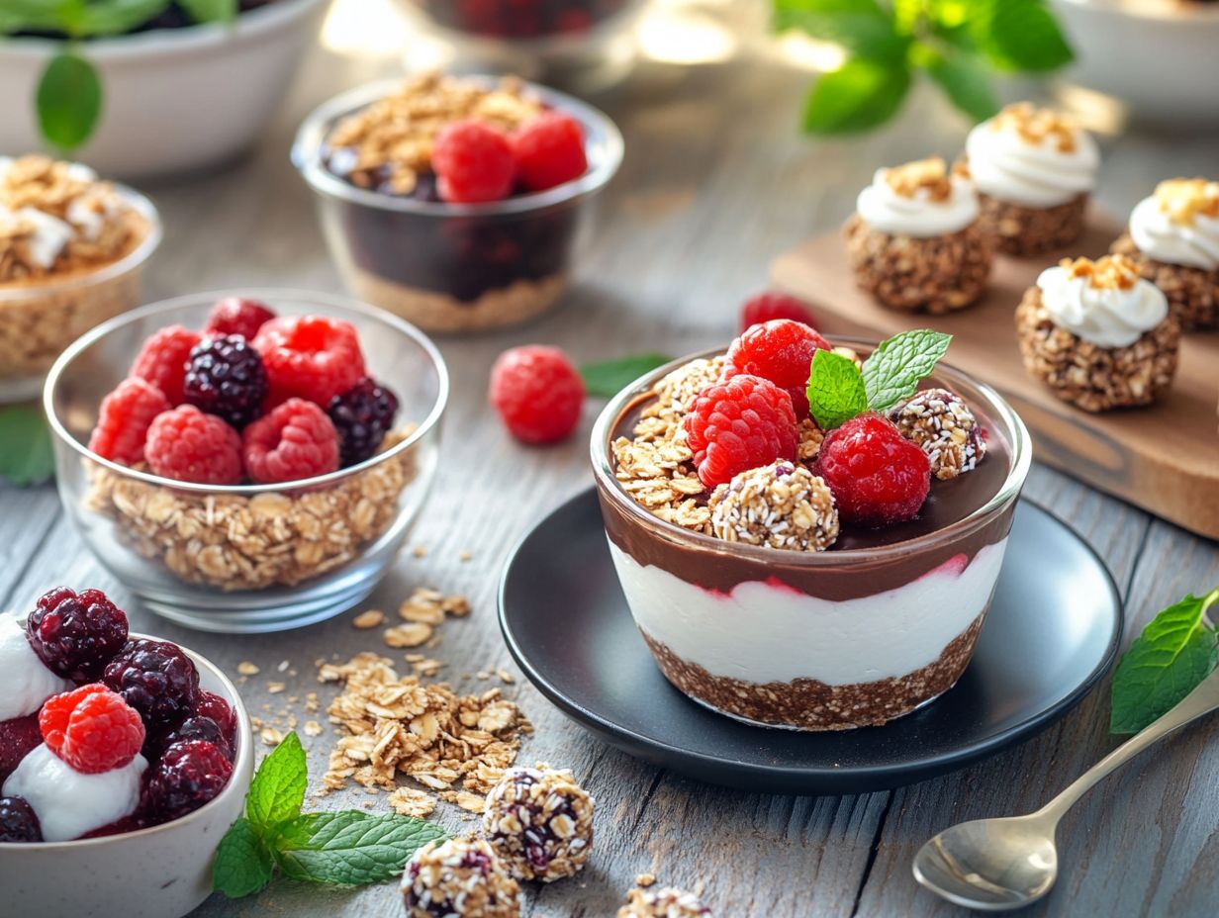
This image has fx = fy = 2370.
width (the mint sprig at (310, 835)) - 35 mm.
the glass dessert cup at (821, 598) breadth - 96 mm.
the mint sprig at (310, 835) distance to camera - 582 mm.
